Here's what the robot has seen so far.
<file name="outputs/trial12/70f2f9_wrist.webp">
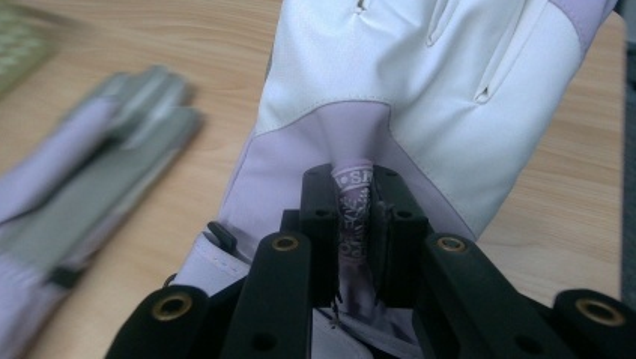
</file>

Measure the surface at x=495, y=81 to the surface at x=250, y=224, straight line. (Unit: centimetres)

Roughly 9.6 centimeters

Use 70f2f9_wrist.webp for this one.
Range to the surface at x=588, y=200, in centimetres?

Roughly 20.6 centimeters

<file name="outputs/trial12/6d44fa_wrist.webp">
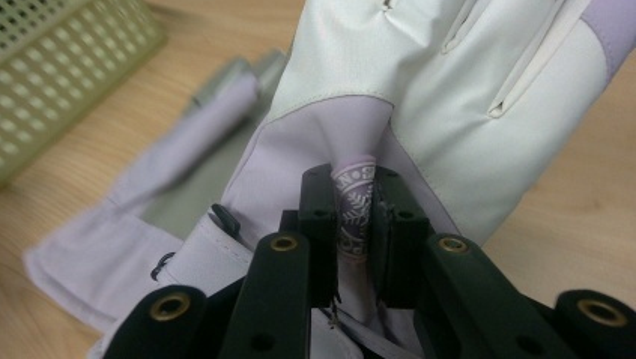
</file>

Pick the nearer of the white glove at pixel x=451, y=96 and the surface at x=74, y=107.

The white glove at pixel x=451, y=96

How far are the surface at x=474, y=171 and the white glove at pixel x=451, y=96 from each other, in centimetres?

Roughly 2.8 centimeters

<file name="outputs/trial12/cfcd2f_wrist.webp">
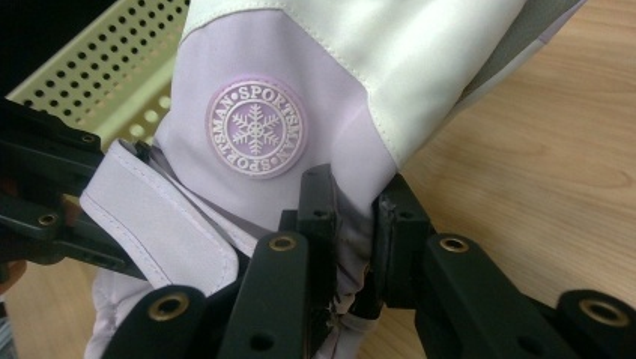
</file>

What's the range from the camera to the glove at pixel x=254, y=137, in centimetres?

Roughly 9.1 centimeters

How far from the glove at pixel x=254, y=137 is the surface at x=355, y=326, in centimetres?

Roughly 7.1 centimeters

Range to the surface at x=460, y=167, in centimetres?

Roughly 21.4 centimeters

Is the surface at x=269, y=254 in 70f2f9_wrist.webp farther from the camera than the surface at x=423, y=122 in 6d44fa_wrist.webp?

Nope

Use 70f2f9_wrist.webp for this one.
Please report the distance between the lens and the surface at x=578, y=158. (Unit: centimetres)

Roughly 22.1 centimeters

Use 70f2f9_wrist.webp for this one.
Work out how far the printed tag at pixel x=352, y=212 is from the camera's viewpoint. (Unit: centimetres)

Roughly 9.3 centimeters

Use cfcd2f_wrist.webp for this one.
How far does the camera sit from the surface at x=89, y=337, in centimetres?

Roughly 24.5 centimeters

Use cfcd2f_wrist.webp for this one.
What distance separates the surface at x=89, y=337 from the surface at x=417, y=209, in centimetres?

Roughly 28.0 centimeters

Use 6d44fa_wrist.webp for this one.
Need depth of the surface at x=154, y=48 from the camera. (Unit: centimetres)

Roughly 37.4 centimeters

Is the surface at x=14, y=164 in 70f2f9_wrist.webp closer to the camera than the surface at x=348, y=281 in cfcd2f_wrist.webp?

Nope

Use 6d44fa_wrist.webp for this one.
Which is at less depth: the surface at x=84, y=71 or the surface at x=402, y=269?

The surface at x=402, y=269

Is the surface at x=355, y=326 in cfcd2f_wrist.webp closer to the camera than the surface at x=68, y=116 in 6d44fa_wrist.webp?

Yep

